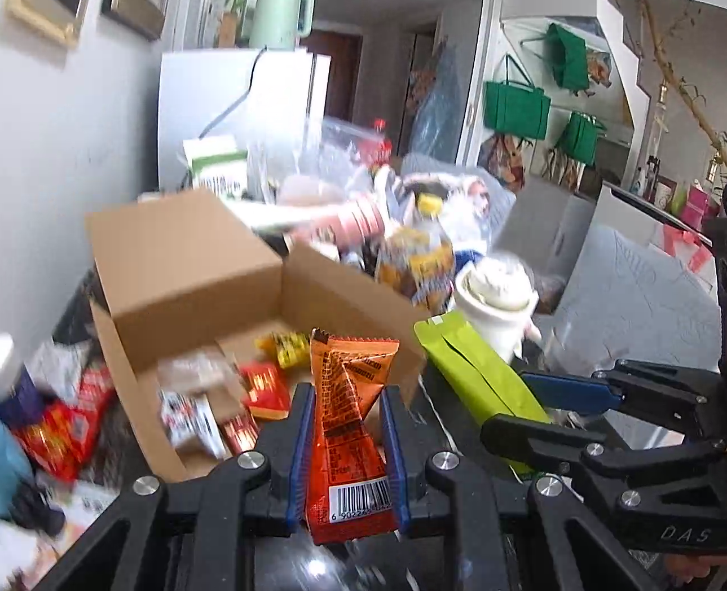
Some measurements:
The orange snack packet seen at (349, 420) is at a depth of 11.1 cm.
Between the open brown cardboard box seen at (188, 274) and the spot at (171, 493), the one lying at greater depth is the open brown cardboard box seen at (188, 274).
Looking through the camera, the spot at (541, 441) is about 11.1 cm away.
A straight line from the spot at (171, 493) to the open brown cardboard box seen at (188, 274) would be 35.5 cm long.
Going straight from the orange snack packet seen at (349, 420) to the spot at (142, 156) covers 113.0 cm.
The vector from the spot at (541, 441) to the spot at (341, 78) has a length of 406.6 cm.
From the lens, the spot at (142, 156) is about 86.6 cm away.
